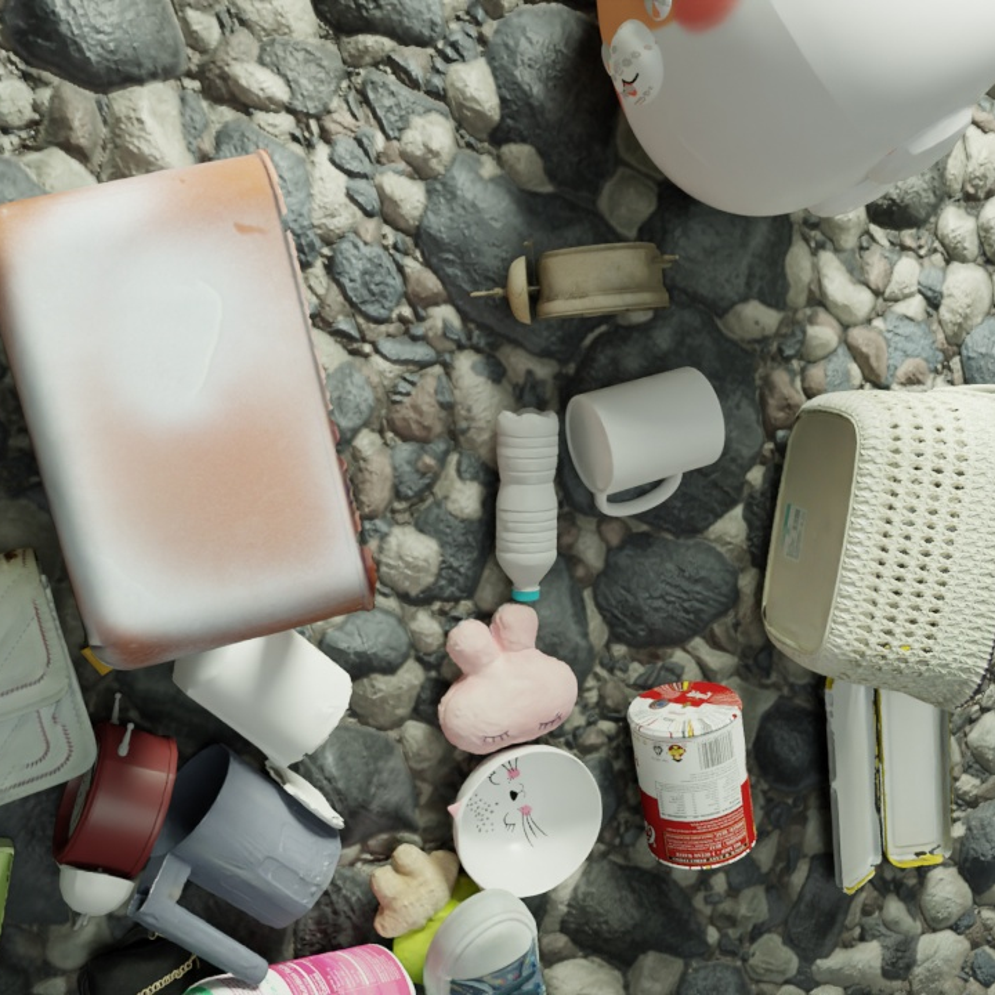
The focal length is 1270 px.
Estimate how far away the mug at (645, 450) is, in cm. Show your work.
Edges: (572, 464), (724, 423)
True size ≈ 11.5 cm
Size in pixels = √((724 − 572)² + (464 − 423)²) = 157 px
Depth = focal length × true size / size in pixels = 1270 × 11.5 / 157 = 93.0 cm
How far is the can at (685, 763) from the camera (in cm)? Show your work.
Edges: (680, 682), (705, 870)
True size ≈ 14.6 cm
Size in pixels = √((705 − 680)² + (870 − 682)²) = 190 px
Depth = focal length × true size / size in pixels = 1270 × 14.6 / 190 = 97.6 cm
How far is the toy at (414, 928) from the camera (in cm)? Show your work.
Edges: (453, 852), (393, 952)
True size ≈ 8.6 cm
Size in pixels = √((453 − 393)² + (952 − 852)²) = 117 px
Depth = focal length × true size / size in pixels = 1270 × 8.6 / 117 = 93.4 cm
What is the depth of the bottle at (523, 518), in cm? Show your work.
Edges: (528, 410), (525, 603)
True size ≈ 13.7 cm
Size in pixels = √((528 − 525)² + (603 − 410)²) = 193 px
Depth = focal length × true size / size in pixels = 1270 × 13.7 / 193 = 90.2 cm
